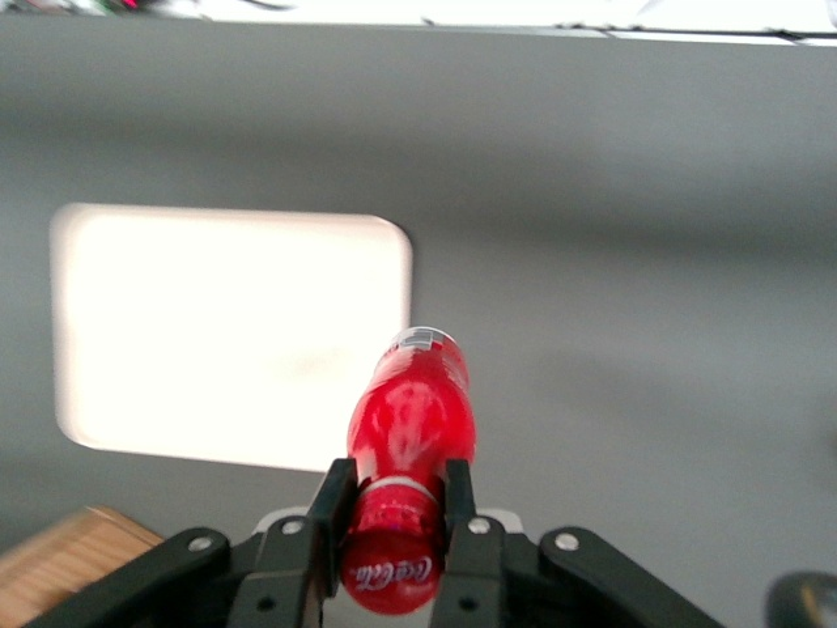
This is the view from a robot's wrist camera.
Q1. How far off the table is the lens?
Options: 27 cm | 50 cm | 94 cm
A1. 50 cm

